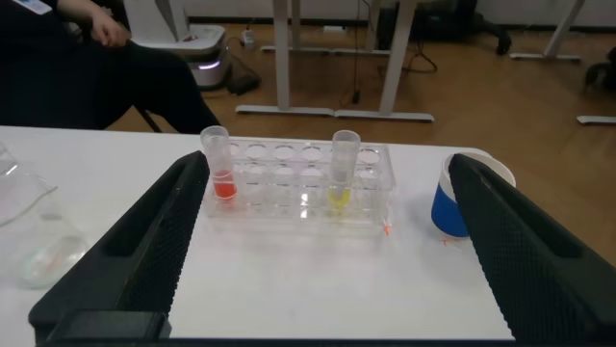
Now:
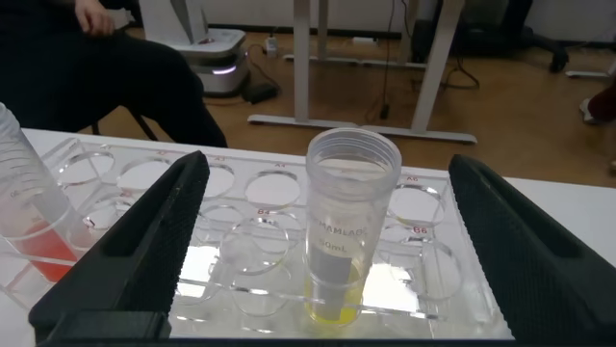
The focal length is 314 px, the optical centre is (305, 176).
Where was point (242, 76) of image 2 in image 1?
[224, 69]
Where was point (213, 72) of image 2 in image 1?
[199, 68]
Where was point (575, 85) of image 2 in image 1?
[517, 66]
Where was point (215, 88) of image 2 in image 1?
[202, 82]
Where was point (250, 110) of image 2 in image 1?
[236, 101]
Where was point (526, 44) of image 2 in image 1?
[477, 30]
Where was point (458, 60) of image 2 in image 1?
[419, 46]
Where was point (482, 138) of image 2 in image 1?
[439, 116]
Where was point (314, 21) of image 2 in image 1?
[289, 12]
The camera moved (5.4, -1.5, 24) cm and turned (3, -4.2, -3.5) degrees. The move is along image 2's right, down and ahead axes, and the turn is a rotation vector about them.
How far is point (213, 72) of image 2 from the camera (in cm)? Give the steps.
Match in image 1: (199, 68)
Lens distortion: small
Corrected for the turn = (199, 68) rotated by (-3, 4.2, 3.5) degrees = (232, 83)
Parallax in x = 232 - 213 = 19 px
Pixels from centre = 232 - 305 = -73 px
Depth = (focal length * move right - pixels from centre * move ahead) / parallax = (314 * 5.4 - (-73) * 24) / 19 = (1695.6 - (-1752)) / 19 = 3447.6 / 19 = 181.5 cm
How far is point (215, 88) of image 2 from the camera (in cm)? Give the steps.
Match in image 1: (202, 82)
Lens distortion: small
Corrected for the turn = (202, 82) rotated by (-3, 4.2, 3.5) degrees = (233, 96)
Parallax in x = 233 - 215 = 18 px
Pixels from centre = 233 - 305 = -72 px
Depth = (focal length * move right - pixels from centre * move ahead) / parallax = (314 * 5.4 - (-72) * 24) / 18 = (1695.6 - (-1728)) / 18 = 3423.6 / 18 = 190.2 cm
